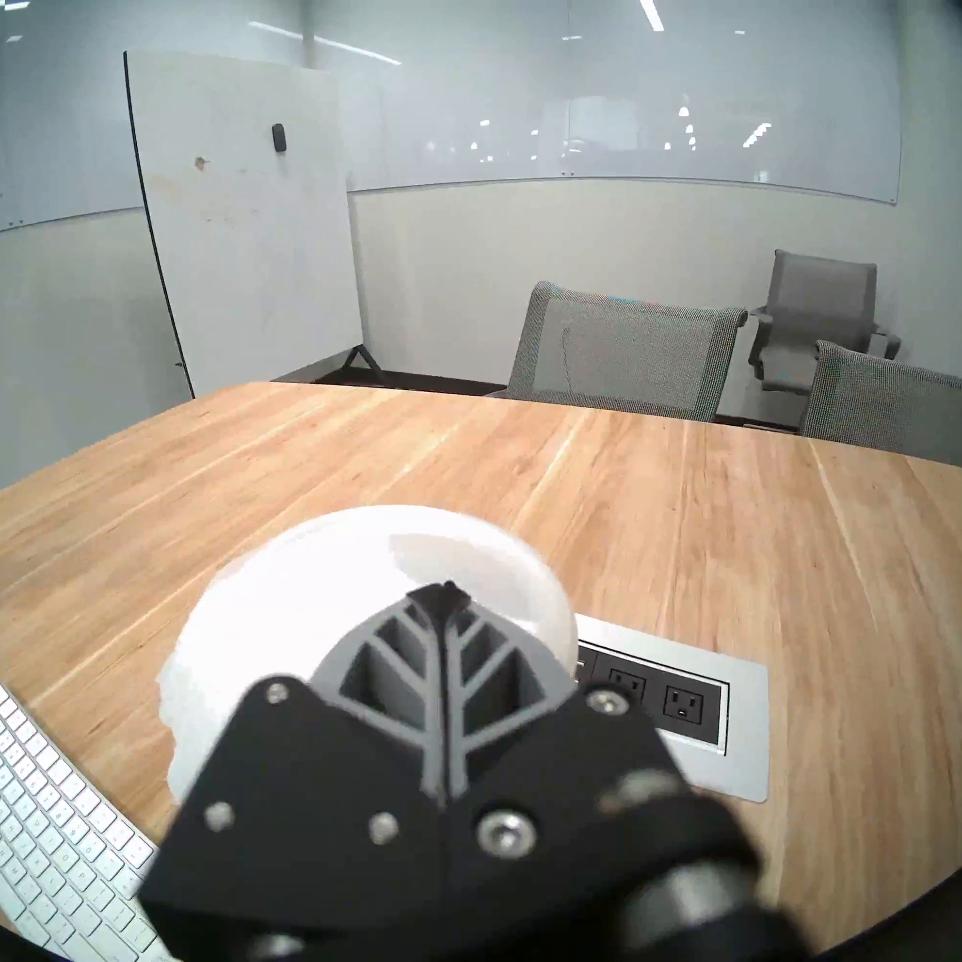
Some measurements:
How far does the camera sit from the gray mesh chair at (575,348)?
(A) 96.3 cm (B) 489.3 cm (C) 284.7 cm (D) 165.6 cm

A

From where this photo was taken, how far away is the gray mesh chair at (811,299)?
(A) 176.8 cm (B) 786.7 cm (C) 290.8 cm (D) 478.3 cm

A

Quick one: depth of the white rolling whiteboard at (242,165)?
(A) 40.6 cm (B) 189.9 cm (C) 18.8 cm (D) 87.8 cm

B

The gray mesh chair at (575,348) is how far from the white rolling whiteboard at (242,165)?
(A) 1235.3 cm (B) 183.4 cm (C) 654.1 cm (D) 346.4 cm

B

